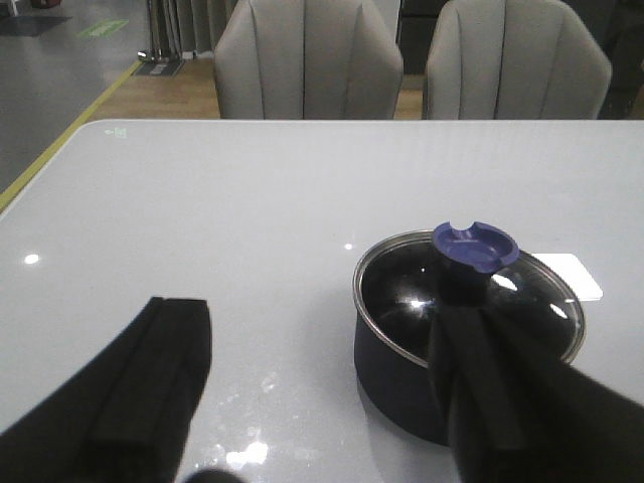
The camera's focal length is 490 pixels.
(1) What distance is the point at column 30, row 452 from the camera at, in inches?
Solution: It's about 2.6 inches away.
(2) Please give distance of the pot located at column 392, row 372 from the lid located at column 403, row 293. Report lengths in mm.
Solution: I get 60 millimeters.
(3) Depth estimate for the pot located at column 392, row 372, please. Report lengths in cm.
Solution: The camera is 35.2 centimeters from the pot located at column 392, row 372.
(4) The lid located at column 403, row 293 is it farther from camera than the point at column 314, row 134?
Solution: no
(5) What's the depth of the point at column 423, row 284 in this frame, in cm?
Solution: Depth: 38.0 centimeters.
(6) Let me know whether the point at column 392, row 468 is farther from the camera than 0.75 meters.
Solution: no
